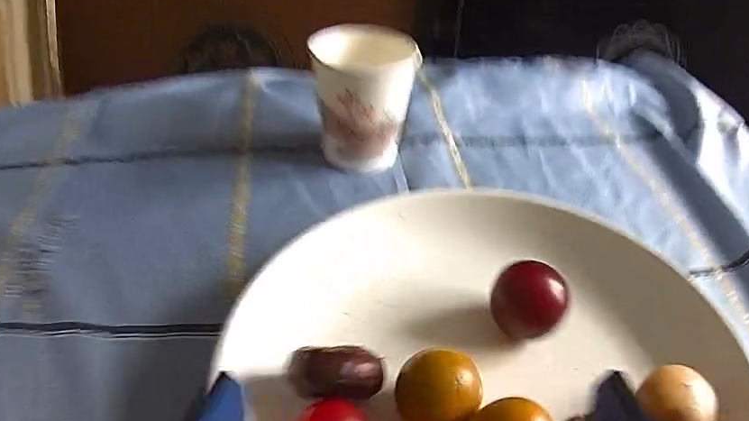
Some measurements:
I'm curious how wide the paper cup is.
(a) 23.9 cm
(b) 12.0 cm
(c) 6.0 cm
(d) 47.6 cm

c

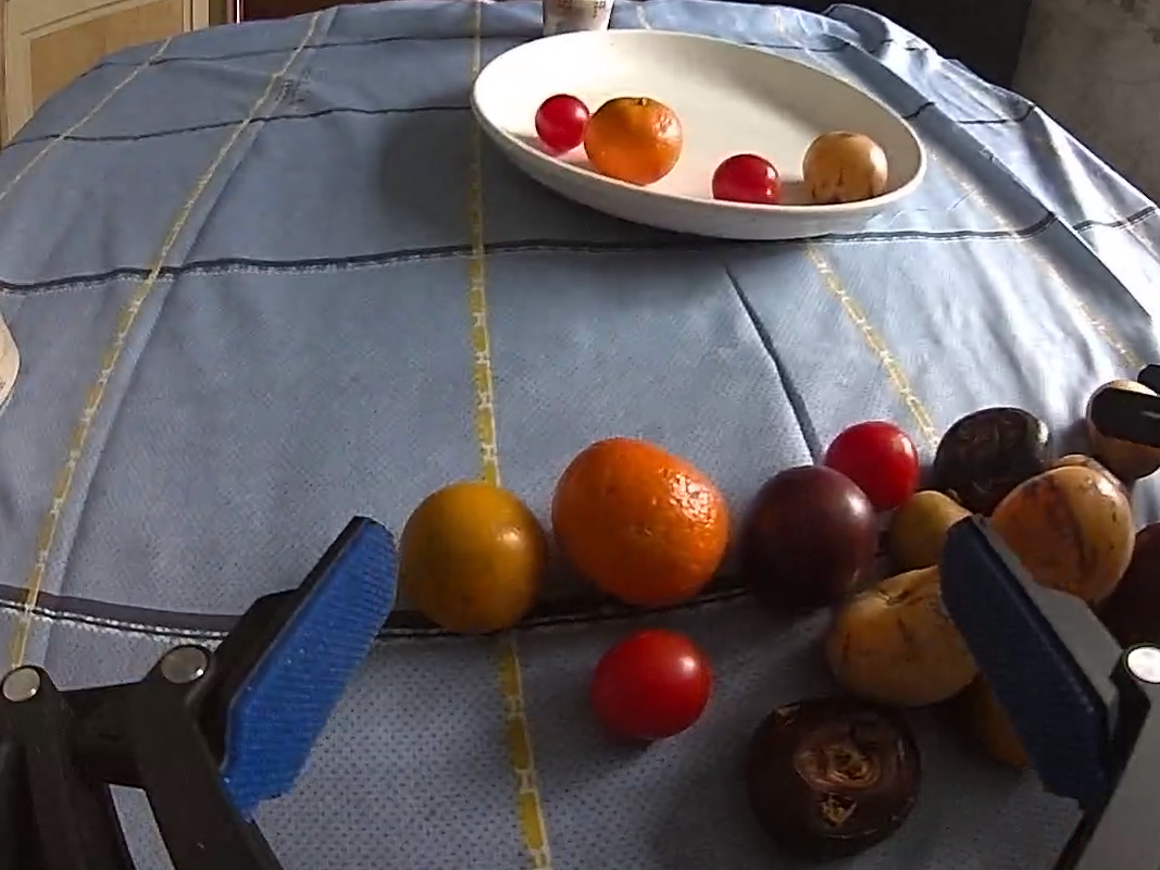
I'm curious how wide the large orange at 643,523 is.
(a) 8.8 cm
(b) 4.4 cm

b

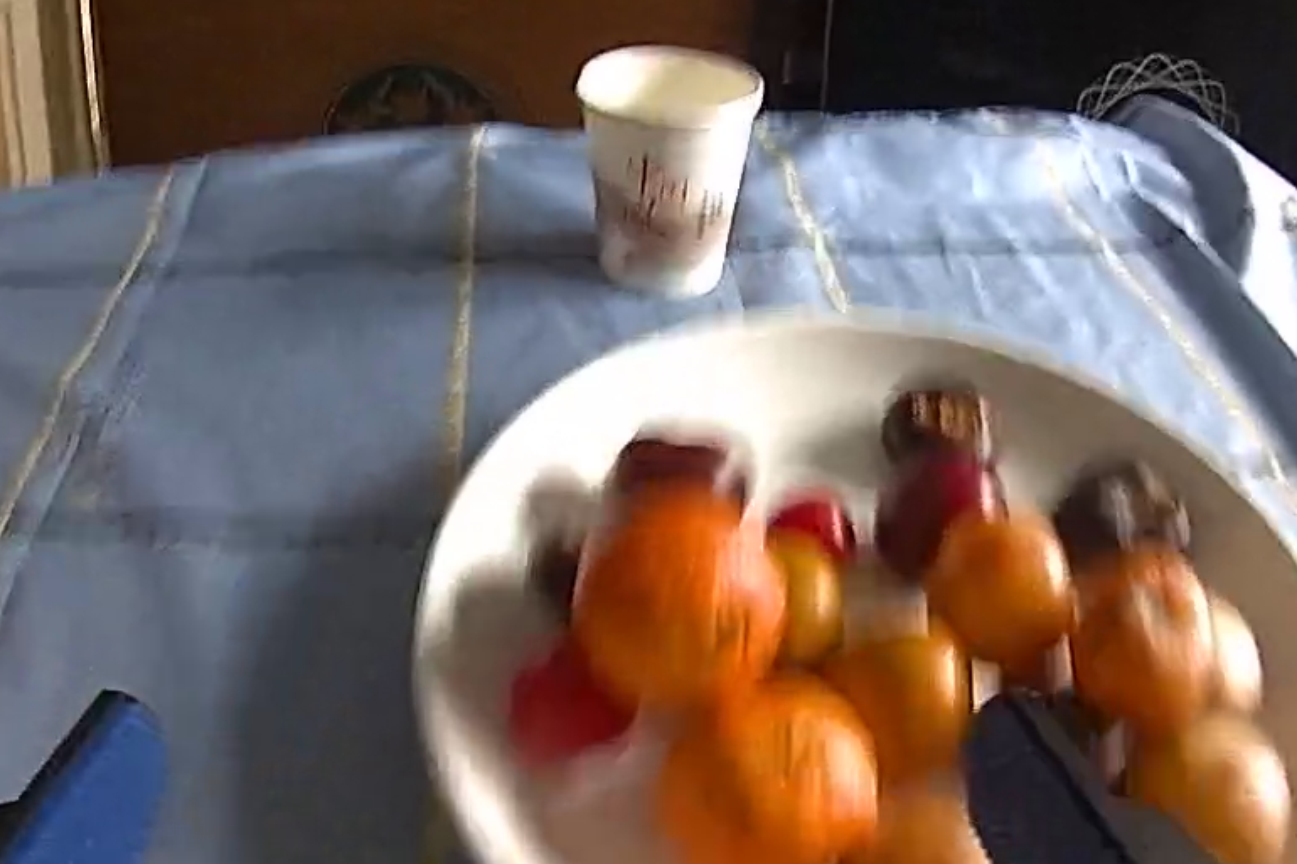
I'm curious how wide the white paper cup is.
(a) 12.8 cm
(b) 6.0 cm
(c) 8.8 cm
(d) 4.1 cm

b

